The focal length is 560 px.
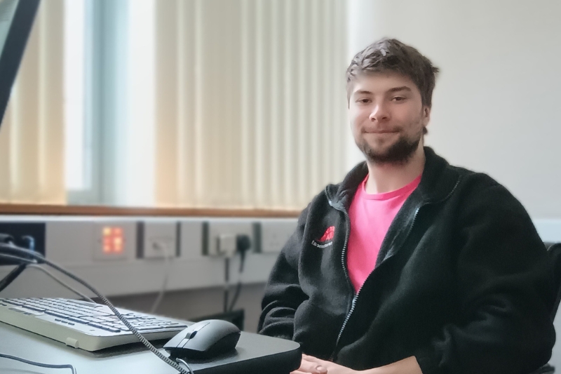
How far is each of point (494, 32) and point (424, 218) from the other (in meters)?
0.95

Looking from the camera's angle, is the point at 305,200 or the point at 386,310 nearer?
the point at 386,310

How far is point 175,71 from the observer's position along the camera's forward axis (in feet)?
5.57

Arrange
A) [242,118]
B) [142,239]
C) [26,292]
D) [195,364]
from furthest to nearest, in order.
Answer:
[242,118]
[142,239]
[26,292]
[195,364]

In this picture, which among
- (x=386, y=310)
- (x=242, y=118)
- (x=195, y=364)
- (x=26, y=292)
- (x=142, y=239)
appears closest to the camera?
(x=195, y=364)

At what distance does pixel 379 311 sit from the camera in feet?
2.89

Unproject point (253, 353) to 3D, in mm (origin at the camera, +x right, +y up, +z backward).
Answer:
(-31, -192, -646)

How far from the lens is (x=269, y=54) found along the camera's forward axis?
1.96 meters

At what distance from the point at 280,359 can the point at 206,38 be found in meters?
1.33

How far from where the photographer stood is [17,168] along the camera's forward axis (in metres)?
1.42

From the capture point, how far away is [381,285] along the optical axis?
90 centimetres

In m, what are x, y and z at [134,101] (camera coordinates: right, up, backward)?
(-0.43, 0.26, -1.67)

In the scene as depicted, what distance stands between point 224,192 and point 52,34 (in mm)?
678

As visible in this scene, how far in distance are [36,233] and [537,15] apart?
142 cm

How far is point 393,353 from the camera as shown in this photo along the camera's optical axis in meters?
0.87

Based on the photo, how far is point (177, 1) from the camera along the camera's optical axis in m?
1.71

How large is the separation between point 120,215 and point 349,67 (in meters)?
0.84

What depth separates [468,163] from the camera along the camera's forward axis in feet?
5.50

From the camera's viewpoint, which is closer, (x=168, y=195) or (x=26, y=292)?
(x=26, y=292)

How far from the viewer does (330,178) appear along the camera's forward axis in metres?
2.15

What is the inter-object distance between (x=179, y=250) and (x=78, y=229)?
30cm

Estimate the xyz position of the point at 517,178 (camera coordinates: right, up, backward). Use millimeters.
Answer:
(660, 23, -1554)

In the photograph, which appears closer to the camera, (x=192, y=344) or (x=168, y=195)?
(x=192, y=344)
